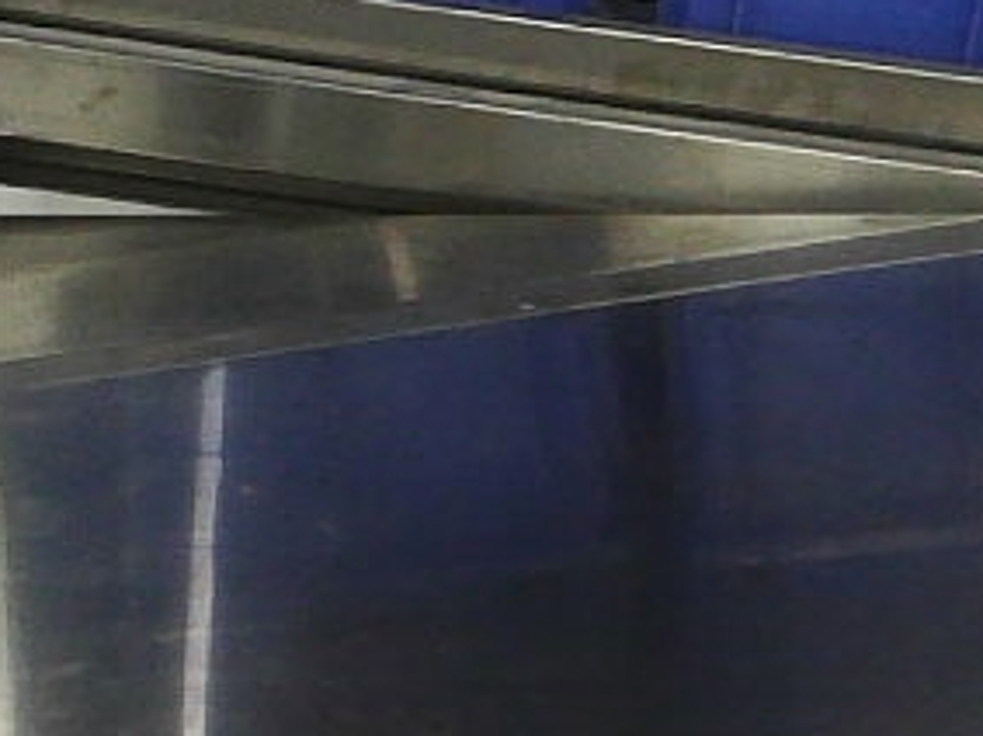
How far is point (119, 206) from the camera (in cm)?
75.7
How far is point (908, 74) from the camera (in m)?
0.72
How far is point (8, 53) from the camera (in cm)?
68.5
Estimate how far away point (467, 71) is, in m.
0.72
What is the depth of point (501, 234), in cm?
69.7
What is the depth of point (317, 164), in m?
0.69
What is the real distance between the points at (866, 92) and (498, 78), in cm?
15.4
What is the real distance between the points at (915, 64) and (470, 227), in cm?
20.6
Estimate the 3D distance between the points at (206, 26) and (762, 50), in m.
0.23
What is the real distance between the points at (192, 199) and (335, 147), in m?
0.11
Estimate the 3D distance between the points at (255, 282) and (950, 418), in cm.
32.5
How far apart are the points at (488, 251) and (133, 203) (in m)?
0.17
